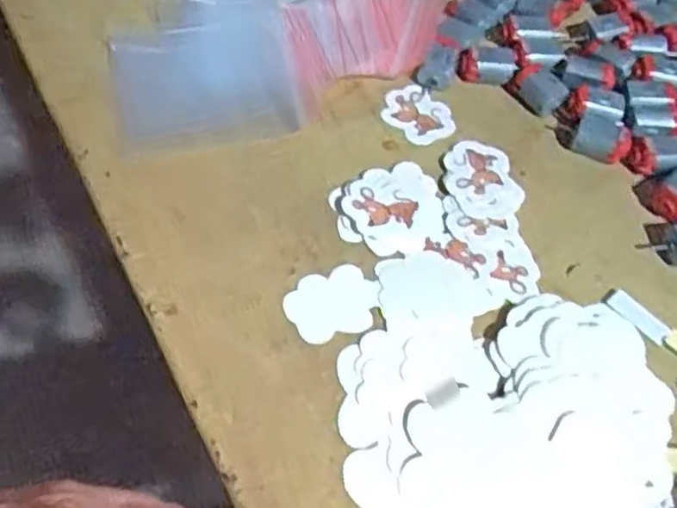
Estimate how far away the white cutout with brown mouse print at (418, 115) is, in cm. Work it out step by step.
Endpoints: (388, 91), (447, 137)
Physical span ≈ 4.1 cm
Span in pixels = √((447 - 388)² + (137 - 91)²) = 75 px
Focal length ≈ 680 px
Distance from the camera = focal length × physical span / span in pixels = 680 × 4.1 / 75 = 37.2 cm
